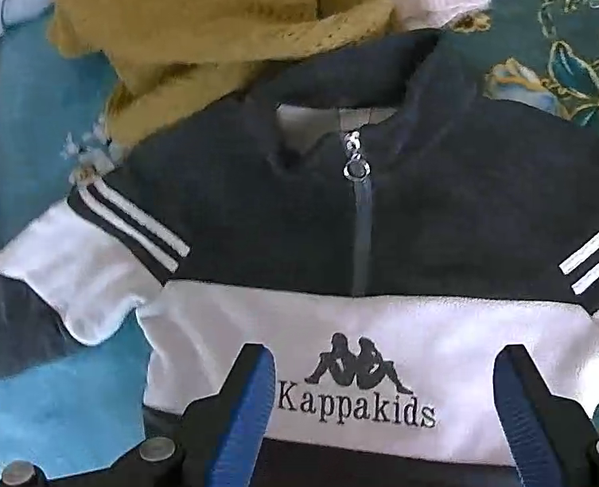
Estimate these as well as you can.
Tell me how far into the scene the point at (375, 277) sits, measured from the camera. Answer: 0.34 m, roughly.
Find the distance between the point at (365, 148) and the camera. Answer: The depth is 0.35 m.
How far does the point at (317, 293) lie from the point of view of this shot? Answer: Its depth is about 0.35 m.
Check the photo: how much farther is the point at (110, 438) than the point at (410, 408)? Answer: By about 0.11 m.
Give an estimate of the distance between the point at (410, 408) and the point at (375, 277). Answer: roughly 0.10 m
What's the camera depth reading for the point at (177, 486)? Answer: I'd estimate 0.07 m.
